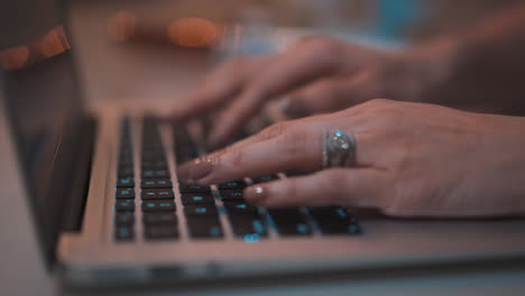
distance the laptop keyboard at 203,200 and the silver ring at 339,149 ~6.9 centimetres.
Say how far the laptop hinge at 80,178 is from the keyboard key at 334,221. ~13.5 centimetres.
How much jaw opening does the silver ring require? ~1.7 centimetres.
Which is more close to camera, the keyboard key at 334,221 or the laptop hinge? The keyboard key.
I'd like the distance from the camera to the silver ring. ~25.6 centimetres.
